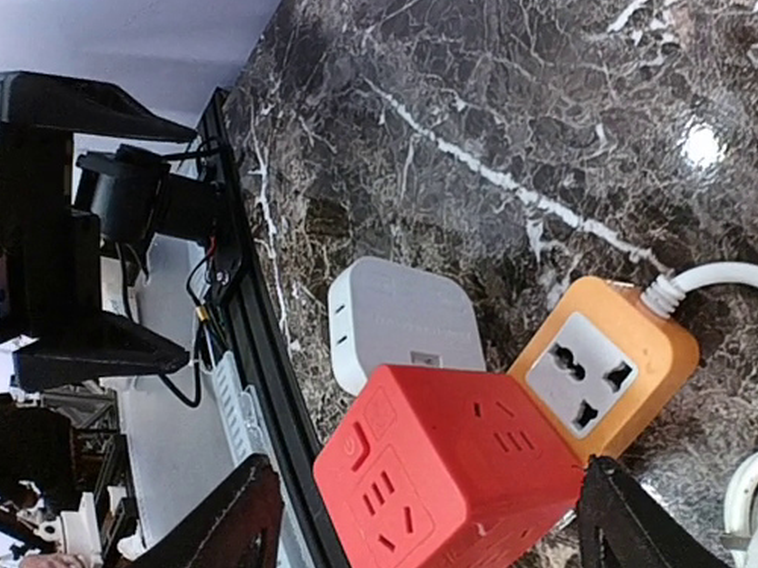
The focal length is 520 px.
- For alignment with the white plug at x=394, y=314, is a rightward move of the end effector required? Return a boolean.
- false
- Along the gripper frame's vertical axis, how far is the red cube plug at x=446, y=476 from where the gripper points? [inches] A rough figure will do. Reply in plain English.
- The up/down offset of the red cube plug at x=446, y=476 from the tool axis, in gripper coordinates, is 1 in down.
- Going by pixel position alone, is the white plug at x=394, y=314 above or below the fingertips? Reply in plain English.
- In the shot, the white plug at x=394, y=314 is above the fingertips.
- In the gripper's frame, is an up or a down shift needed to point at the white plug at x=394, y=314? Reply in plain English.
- In the gripper's frame, pointing straight at the white plug at x=394, y=314 requires the gripper to move down.
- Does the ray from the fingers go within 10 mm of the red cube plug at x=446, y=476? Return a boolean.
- false
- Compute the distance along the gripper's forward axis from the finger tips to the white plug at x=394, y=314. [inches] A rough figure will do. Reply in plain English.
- Counting only the direction the gripper points, the white plug at x=394, y=314 is ahead of the jaw tips by 4 in.
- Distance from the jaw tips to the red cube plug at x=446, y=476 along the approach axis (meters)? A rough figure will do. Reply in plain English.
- The axial distance from the jaws to the red cube plug at x=446, y=476 is 0.02 m.
